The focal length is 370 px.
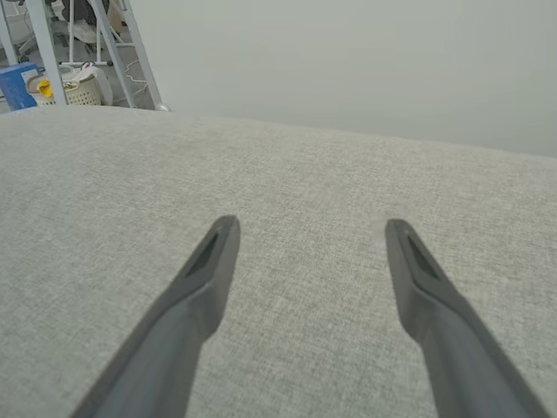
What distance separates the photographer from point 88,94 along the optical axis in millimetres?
1273

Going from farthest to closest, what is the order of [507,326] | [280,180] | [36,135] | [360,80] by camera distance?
[360,80] > [36,135] > [280,180] > [507,326]

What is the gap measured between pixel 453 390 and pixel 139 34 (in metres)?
0.714

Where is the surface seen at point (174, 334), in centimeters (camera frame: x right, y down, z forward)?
(-2.0, 2.4, 7.3)

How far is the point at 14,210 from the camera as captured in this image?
0.239 metres

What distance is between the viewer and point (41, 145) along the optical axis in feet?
1.065

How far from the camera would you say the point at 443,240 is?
0.545 feet

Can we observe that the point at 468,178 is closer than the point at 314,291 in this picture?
No

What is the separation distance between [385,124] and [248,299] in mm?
385

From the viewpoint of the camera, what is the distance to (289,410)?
4.60 inches

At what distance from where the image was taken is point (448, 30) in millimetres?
372

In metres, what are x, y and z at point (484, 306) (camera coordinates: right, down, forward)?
(0.077, 0.037, 0.135)

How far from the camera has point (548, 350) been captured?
0.119 meters

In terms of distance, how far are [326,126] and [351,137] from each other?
0.253 meters

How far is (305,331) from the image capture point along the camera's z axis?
138 millimetres

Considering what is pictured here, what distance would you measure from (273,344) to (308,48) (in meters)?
0.429

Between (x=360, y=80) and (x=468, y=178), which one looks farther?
(x=360, y=80)

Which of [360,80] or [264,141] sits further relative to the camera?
[360,80]

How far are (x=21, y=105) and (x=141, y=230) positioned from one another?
153.8 cm

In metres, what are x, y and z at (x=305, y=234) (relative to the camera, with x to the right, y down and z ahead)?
(0.013, 0.013, 0.182)

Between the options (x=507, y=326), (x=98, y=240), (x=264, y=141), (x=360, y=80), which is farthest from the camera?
(x=360, y=80)

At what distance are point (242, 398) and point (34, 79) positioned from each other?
1.605 meters

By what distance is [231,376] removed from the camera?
129 millimetres
